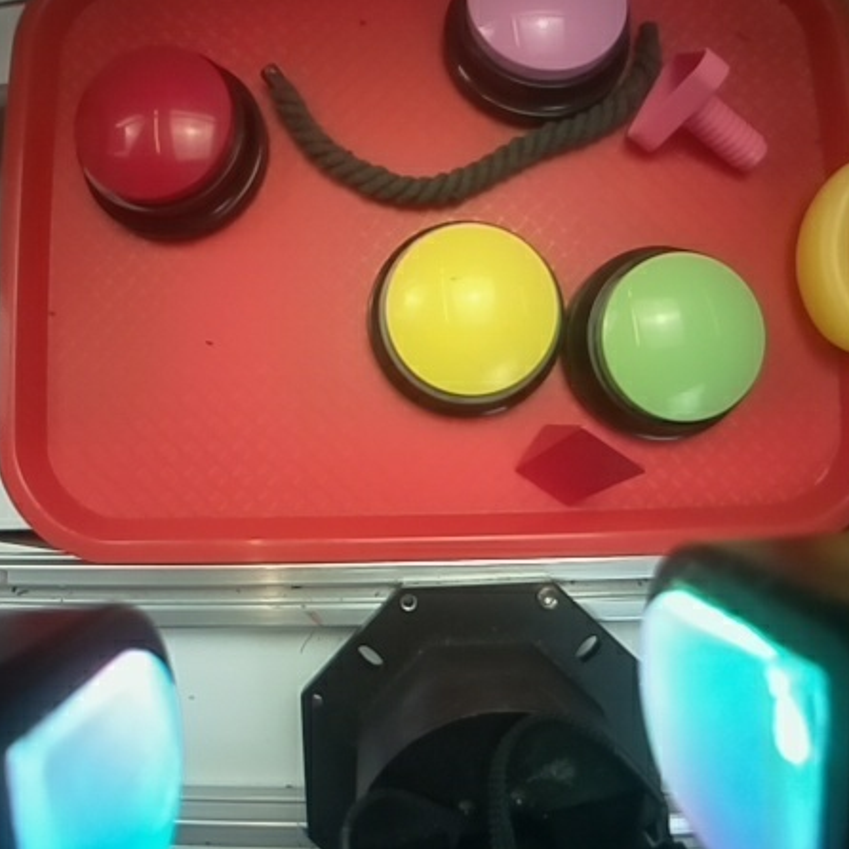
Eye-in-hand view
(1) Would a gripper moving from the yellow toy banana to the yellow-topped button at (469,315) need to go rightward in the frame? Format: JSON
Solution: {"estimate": "no"}
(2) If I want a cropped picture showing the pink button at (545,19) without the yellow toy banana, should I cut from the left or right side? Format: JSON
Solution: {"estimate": "right"}
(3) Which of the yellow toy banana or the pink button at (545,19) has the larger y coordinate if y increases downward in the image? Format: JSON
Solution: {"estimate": "the yellow toy banana"}
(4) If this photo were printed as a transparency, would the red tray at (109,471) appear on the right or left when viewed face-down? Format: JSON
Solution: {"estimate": "right"}
